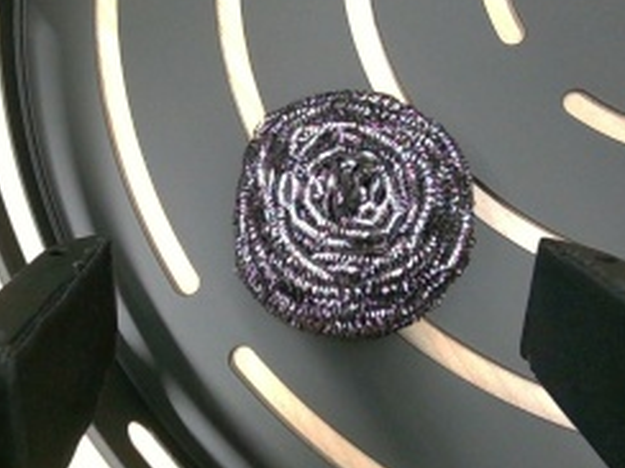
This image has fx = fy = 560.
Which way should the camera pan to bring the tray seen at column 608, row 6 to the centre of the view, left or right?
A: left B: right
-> B
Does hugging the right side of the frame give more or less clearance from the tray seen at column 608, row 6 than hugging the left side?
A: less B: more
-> A
